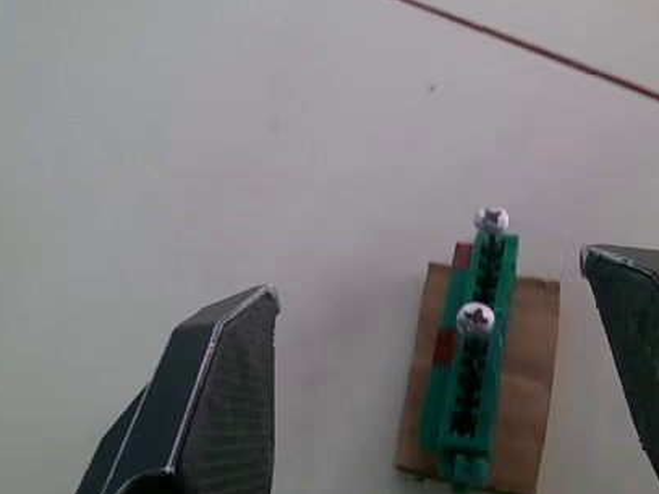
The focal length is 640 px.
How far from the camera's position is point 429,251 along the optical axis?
146mm

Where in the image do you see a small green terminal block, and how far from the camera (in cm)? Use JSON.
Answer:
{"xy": [475, 355], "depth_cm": 11.3}

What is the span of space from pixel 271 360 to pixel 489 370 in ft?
0.129

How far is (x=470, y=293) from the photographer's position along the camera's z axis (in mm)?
119

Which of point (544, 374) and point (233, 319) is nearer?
point (233, 319)

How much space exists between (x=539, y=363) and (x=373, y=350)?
36 millimetres

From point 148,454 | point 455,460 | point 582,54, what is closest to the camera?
point 148,454

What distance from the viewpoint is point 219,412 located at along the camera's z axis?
2.91 inches

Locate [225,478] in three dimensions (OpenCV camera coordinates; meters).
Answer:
(-0.012, 0.027, 0.074)

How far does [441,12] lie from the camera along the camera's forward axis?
0.199 m

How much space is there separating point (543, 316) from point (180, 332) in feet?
0.247

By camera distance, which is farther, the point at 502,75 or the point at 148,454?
the point at 502,75

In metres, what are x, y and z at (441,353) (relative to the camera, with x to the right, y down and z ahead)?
(0.021, 0.020, 0.118)

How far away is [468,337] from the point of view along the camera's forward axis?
0.371 feet

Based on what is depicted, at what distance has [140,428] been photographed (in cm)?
6.8

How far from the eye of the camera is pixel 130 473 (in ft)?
0.208

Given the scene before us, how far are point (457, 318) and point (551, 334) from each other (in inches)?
0.85

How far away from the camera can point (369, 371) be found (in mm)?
134
